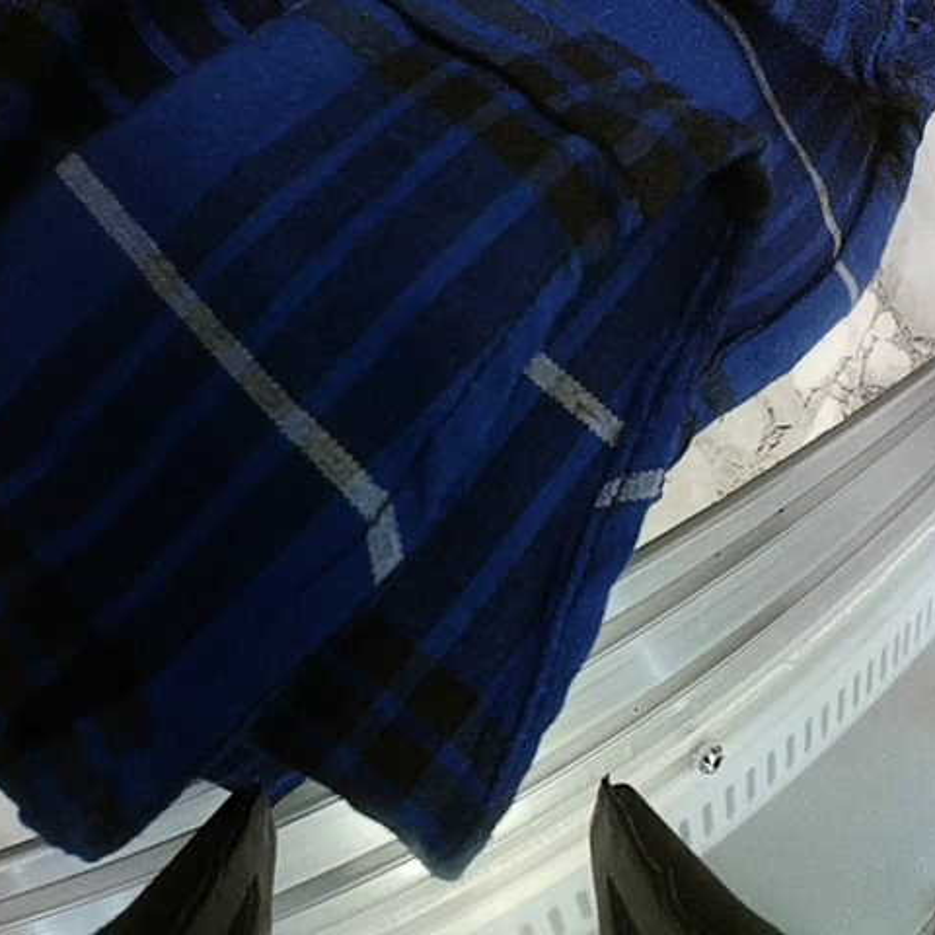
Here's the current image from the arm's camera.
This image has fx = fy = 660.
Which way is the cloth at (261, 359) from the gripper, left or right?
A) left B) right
A
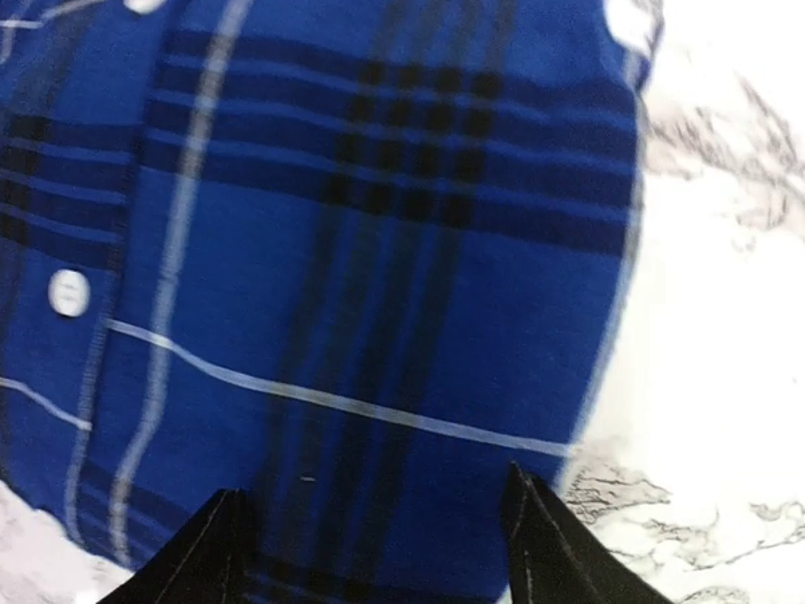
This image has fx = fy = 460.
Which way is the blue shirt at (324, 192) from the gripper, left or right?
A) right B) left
B
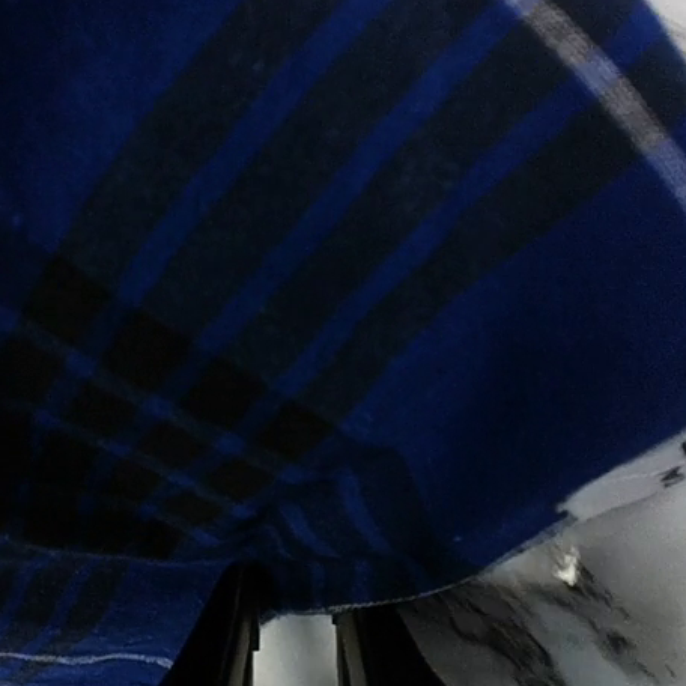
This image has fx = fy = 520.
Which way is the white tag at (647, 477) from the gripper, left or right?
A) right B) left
A
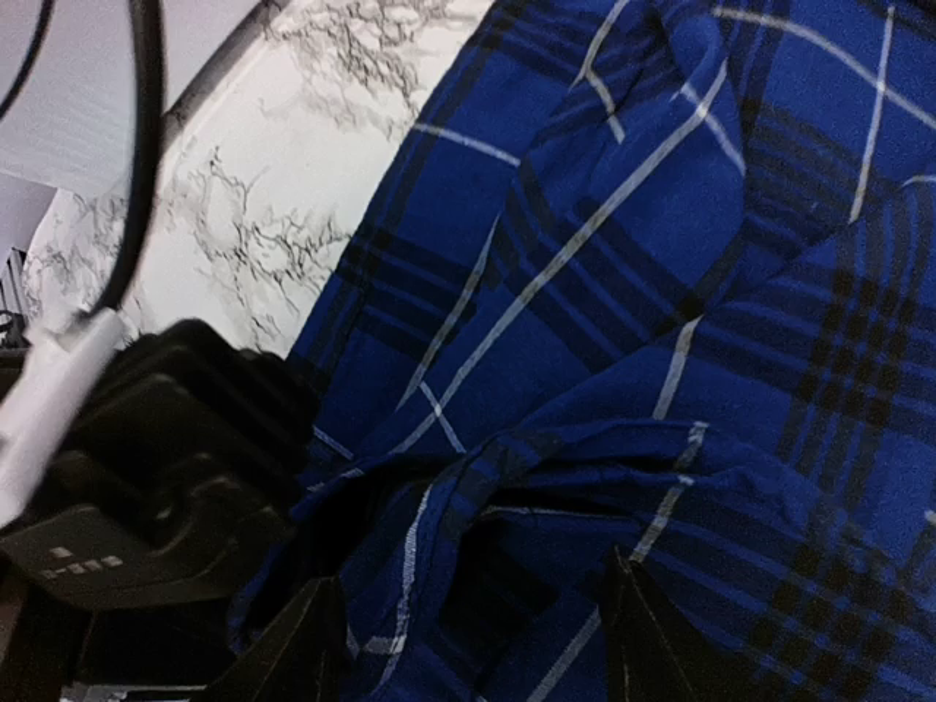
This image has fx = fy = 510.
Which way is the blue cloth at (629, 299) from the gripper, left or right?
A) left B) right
B
